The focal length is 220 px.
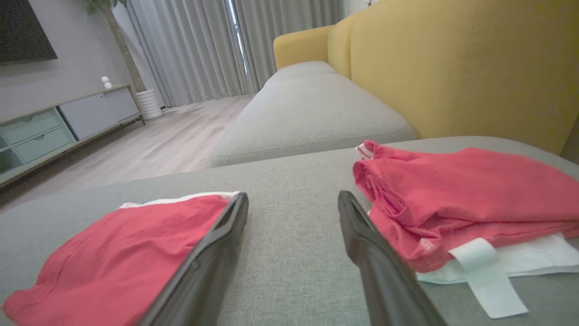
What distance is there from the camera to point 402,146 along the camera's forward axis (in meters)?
0.39

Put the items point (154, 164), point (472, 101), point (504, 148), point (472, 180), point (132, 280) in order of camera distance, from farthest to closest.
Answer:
1. point (154, 164)
2. point (472, 101)
3. point (504, 148)
4. point (472, 180)
5. point (132, 280)

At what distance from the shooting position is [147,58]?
10.651ft

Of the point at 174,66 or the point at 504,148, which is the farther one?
the point at 174,66

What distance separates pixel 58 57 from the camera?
204.1cm

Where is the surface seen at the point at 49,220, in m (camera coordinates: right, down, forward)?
(-0.384, 0.063, 0.339)

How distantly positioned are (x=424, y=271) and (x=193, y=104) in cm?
381.7

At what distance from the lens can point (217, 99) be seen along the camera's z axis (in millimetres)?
3496

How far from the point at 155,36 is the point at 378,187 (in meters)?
4.12

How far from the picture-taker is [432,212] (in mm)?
178

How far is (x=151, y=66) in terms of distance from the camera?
10.875 feet

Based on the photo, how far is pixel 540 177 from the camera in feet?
0.65

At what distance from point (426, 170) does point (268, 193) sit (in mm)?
178

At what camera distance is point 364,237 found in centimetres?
8.1

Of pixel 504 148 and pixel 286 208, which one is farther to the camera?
pixel 504 148

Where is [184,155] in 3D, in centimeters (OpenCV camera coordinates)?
(-75.6, -18.6, 159.0)

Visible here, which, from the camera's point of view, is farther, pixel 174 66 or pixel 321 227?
pixel 174 66

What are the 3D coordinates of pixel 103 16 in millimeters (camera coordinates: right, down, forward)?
(-2274, -2012, 2573)

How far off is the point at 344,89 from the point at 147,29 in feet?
11.91

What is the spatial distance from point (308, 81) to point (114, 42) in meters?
3.06

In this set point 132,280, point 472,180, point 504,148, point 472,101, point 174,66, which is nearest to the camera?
point 132,280

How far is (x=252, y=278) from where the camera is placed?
0.18m

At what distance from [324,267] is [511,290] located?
0.421 ft
